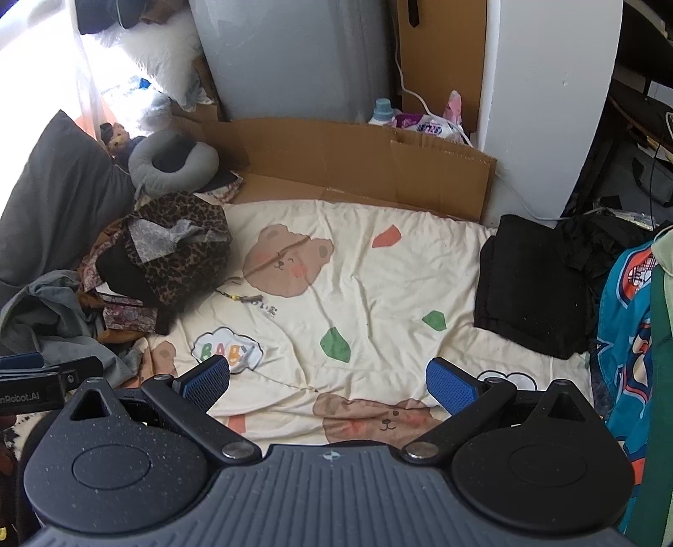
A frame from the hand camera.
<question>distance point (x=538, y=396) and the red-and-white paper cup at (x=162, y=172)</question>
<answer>I don't see a red-and-white paper cup.</answer>
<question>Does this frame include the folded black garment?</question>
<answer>Yes</answer>
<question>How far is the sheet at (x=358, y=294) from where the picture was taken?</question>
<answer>About 666 millimetres</answer>
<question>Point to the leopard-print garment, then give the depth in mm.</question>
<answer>(x=184, y=244), 655 millimetres</answer>
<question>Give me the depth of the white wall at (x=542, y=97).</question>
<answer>About 416 millimetres</answer>
